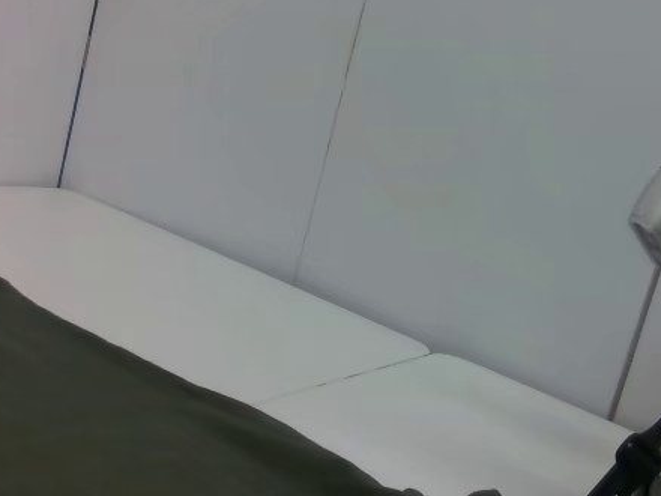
Looking at this photo, is the point at 131,323 or the point at 190,254 farther from where the picture was taken?
A) the point at 131,323
B) the point at 190,254

B) the point at 190,254

How far does the camera sit from the point at 517,341?
A) 414.2 cm
B) 193.5 cm
C) 886.4 cm
D) 90.4 cm

D) 90.4 cm

does the point at 594,314 sit further than 200 cm away from the lens
A) No
B) Yes

A) No

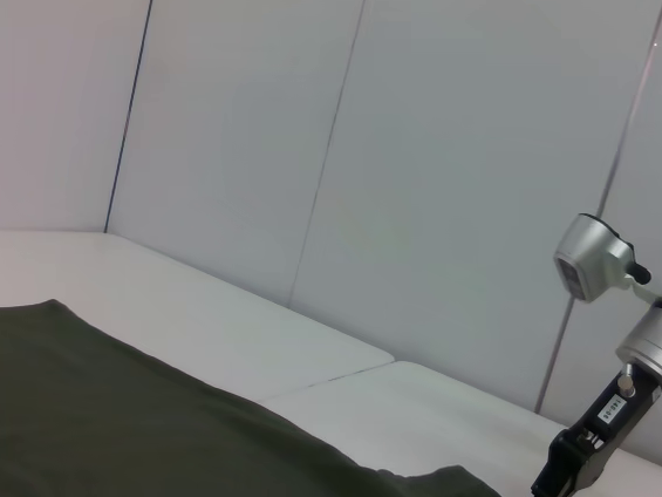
Looking at this photo, is the point at 403,186 or the point at 635,365 farther from where the picture was taken?
A) the point at 403,186
B) the point at 635,365

A) the point at 403,186

How far does the camera sit from the point at 62,35?
A) 103.8 cm
B) 219.4 cm

A) 103.8 cm

does the point at 315,25 sit further than 200 cm away from the lens
A) Yes
B) No

B) No

